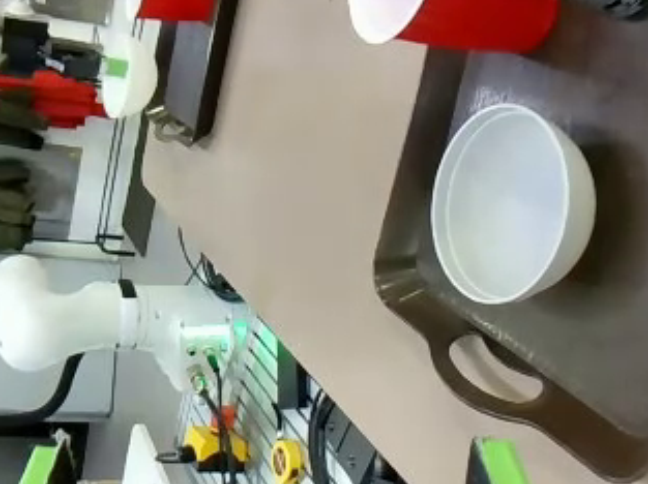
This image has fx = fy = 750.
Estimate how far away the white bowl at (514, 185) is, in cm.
43.7
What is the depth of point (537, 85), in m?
0.45
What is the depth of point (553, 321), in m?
0.43
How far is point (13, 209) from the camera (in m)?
4.39
